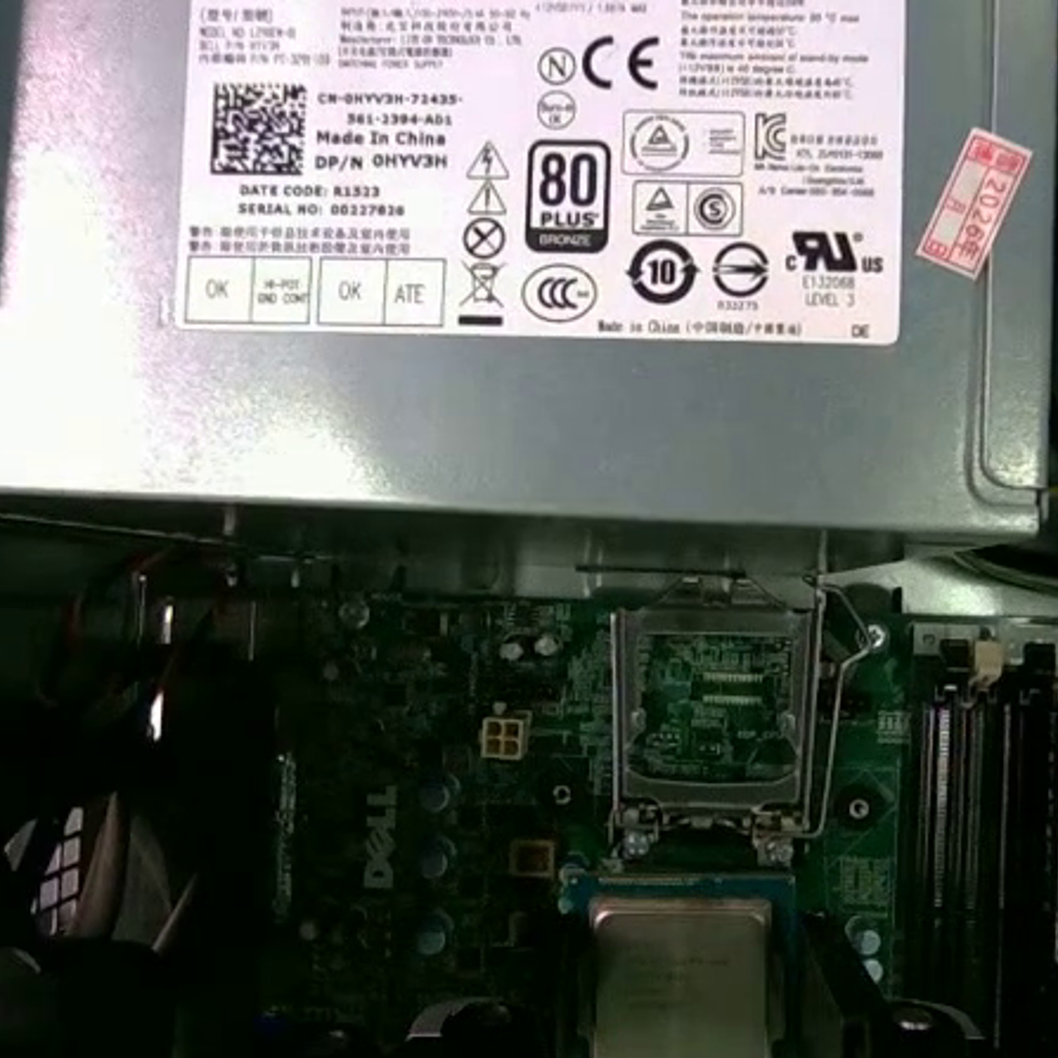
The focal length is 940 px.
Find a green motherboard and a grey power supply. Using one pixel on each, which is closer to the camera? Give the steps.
Green motherboard: pixel (408, 779), depth ~ 24.1 cm
Grey power supply: pixel (469, 436), depth ~ 9.9 cm
Depths: 9.9 < 24.1
Closer to the camera: grey power supply
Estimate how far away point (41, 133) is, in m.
0.10
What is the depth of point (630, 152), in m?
0.10
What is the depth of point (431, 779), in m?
0.24
